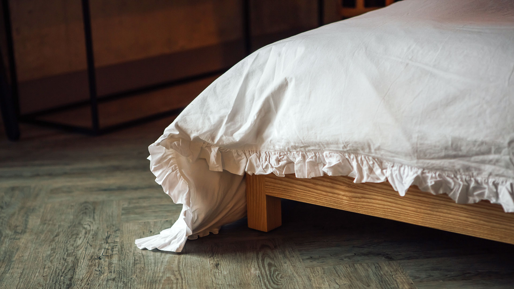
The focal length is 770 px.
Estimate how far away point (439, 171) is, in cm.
199.5
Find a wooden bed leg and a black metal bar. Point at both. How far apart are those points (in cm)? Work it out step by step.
Wooden bed leg: pixel (261, 205), depth ≈ 246.9 cm
Black metal bar: pixel (123, 94), depth ≈ 460.4 cm
Difference in the image plane ≈ 95.8 cm
Depth difference = 460.4 − 246.9 = 213.5 cm
Straight-line distance = √(difference in the image plane² + depth difference²) = √(95.8² + 213.5²) = 234.0 cm
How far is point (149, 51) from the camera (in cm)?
485.9
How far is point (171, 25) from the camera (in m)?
4.946
